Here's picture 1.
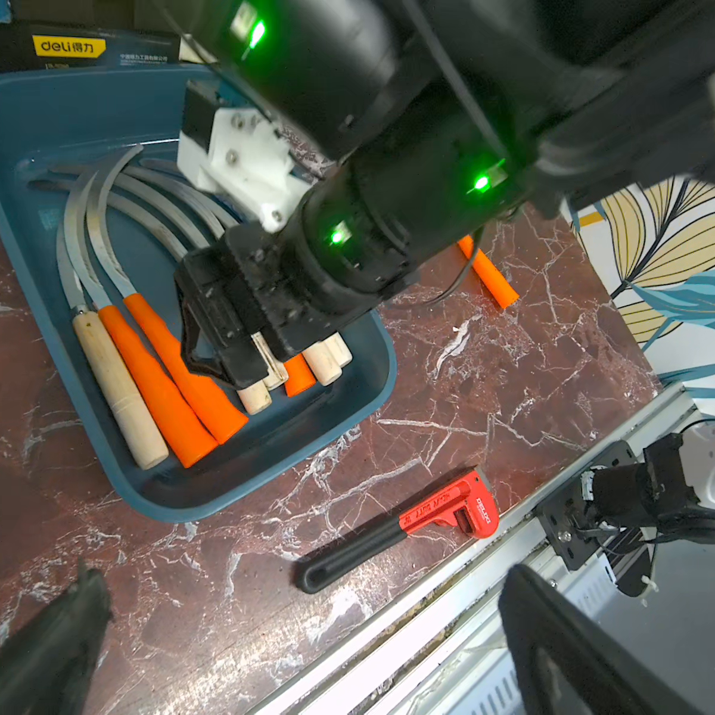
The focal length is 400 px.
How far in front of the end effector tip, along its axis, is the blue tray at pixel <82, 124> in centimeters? About 35.2 centimeters
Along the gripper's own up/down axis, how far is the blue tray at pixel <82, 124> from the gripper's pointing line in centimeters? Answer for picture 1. Up: 10.1 centimeters
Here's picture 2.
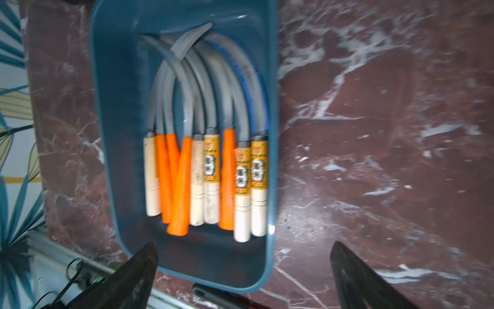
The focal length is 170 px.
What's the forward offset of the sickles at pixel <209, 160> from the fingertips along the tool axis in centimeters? About 15.8 centimeters
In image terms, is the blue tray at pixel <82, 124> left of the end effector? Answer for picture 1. Yes
